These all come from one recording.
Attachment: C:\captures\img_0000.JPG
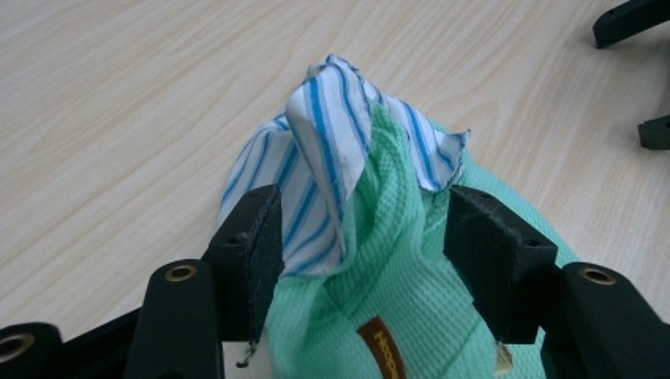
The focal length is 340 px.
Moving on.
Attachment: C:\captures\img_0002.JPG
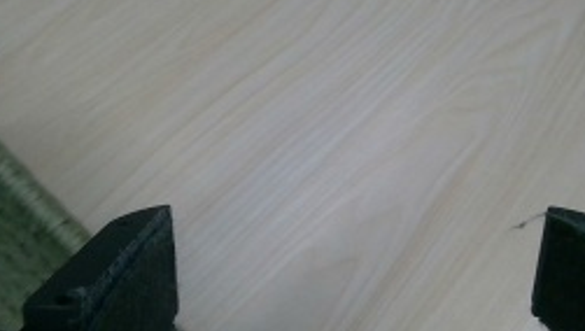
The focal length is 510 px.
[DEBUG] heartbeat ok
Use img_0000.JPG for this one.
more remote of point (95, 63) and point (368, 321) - point (95, 63)
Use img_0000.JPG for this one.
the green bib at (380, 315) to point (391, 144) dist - 7 cm
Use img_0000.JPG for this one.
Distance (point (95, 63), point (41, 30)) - 5 cm
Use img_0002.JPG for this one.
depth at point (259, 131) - 31 cm
